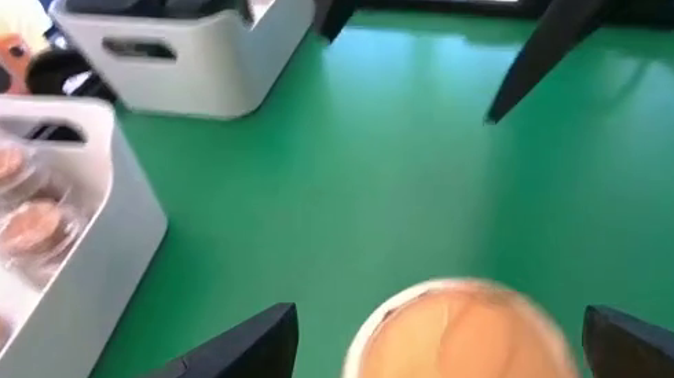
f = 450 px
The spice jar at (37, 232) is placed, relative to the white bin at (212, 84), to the left in this shot.
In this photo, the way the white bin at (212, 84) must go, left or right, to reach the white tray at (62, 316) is left.
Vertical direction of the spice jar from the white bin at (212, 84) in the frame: down
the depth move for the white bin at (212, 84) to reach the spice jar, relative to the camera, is closer
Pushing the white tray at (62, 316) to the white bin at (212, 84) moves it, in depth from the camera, farther
